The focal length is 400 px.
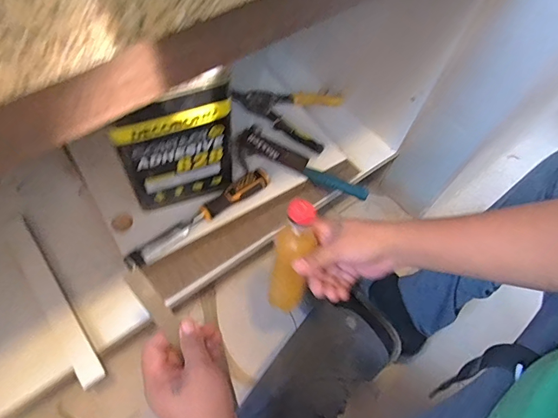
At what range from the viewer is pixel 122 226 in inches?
25.72

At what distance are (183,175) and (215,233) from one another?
0.115m

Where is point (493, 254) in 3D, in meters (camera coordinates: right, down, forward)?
(0.217, 0.046, 0.415)

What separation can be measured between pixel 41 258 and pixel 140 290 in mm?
340

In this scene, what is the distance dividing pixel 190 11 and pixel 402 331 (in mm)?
653

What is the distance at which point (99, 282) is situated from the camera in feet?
2.158

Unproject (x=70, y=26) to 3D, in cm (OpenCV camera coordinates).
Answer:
(-10.3, -9.1, 19.4)

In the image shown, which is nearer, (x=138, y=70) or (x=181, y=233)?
(x=138, y=70)

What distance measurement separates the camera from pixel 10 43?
18.3cm

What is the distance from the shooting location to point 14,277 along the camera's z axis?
0.623 meters

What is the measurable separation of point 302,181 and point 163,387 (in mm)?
433

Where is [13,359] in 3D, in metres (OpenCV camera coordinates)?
(-0.388, 0.220, 0.569)

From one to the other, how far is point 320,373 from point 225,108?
1.332 feet

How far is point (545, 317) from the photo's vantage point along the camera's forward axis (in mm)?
442

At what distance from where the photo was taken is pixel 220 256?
0.672m

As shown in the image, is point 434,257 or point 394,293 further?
point 394,293

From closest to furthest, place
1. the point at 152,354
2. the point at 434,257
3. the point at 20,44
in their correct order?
the point at 20,44
the point at 152,354
the point at 434,257

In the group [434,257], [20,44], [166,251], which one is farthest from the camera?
[166,251]

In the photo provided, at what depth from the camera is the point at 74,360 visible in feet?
1.865

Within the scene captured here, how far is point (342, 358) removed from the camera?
2.063 ft

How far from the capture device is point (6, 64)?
188mm

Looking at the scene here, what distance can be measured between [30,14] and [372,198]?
2.796ft

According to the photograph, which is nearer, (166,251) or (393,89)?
(166,251)
